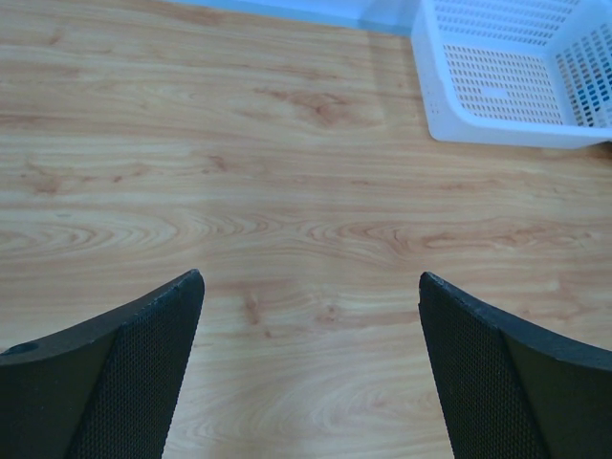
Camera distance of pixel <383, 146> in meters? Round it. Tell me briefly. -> I'd estimate 0.52 m.
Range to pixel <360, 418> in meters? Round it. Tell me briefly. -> The depth is 0.41 m.
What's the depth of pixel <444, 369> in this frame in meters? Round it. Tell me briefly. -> Pixel <444, 369> sits about 0.12 m away.
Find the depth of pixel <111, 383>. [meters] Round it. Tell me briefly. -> 0.08 m or so.
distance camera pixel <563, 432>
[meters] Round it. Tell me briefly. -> About 0.06 m from the camera.
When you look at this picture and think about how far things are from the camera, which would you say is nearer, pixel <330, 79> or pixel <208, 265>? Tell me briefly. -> It's pixel <208, 265>.
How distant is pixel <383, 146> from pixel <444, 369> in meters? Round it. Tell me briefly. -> Just about 0.44 m.
